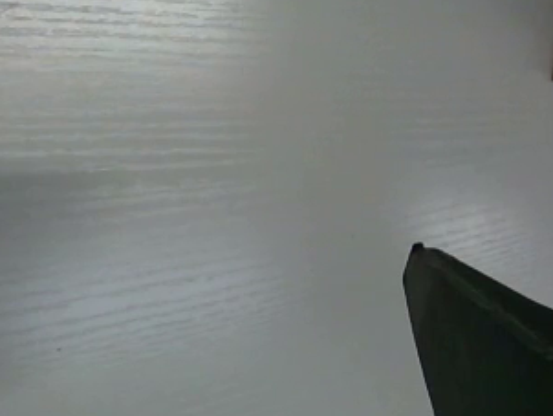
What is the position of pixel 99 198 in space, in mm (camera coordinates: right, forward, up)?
(-54, 216, 3)

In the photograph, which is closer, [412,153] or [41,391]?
[41,391]

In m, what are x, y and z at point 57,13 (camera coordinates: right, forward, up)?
(-0.061, 0.194, 0.054)

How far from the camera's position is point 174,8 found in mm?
216

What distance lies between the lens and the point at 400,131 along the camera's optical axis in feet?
0.94

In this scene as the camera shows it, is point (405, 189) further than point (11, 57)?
Yes

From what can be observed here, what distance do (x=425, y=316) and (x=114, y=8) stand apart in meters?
0.13

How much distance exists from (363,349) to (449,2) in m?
0.14

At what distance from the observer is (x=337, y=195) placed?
0.28 metres

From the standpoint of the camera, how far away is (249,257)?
25.6cm

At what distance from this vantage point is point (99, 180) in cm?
21.4

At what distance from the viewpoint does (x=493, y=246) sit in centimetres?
34.1

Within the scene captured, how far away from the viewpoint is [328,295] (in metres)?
0.28

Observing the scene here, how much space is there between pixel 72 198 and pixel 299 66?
9.2 centimetres

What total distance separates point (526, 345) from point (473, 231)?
0.24 meters

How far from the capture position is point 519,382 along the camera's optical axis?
0.329 ft

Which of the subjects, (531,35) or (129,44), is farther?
(531,35)

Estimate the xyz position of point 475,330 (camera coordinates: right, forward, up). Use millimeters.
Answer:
(31, 116, -19)

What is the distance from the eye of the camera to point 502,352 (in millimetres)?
105

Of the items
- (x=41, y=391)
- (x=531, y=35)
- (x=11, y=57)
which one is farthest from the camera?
(x=531, y=35)

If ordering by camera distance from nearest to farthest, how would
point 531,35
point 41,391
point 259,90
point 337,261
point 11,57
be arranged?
point 11,57 < point 41,391 < point 259,90 < point 337,261 < point 531,35
